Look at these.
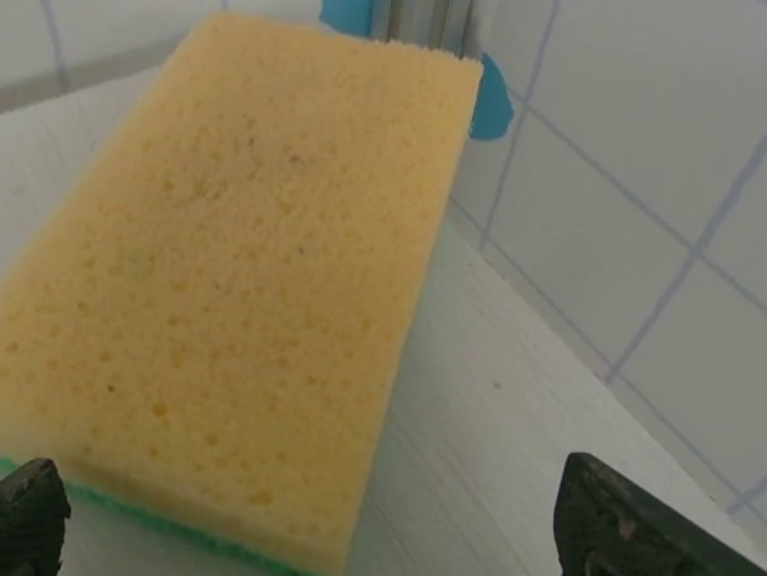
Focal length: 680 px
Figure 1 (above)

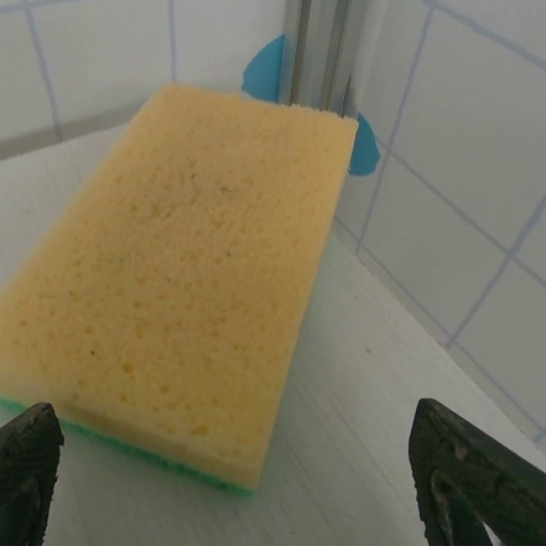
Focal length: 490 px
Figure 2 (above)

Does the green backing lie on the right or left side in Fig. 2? left
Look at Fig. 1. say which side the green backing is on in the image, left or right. left
